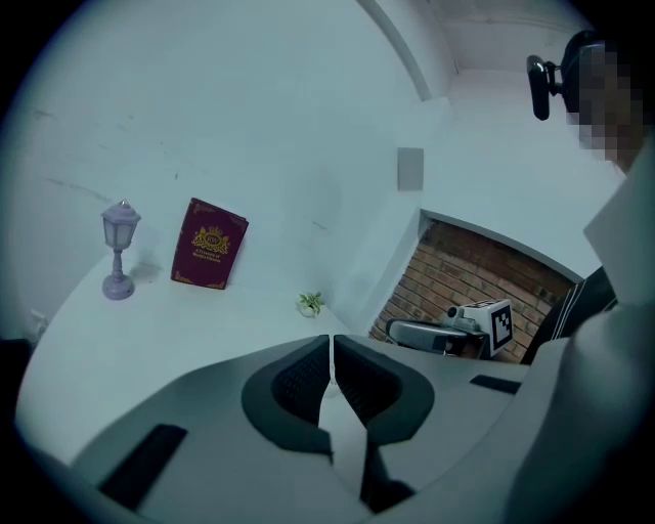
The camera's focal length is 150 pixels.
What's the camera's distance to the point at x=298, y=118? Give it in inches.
14.4
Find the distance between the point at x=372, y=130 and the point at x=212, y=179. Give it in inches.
25.1
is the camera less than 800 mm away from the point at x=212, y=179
yes
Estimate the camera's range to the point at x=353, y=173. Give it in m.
0.580
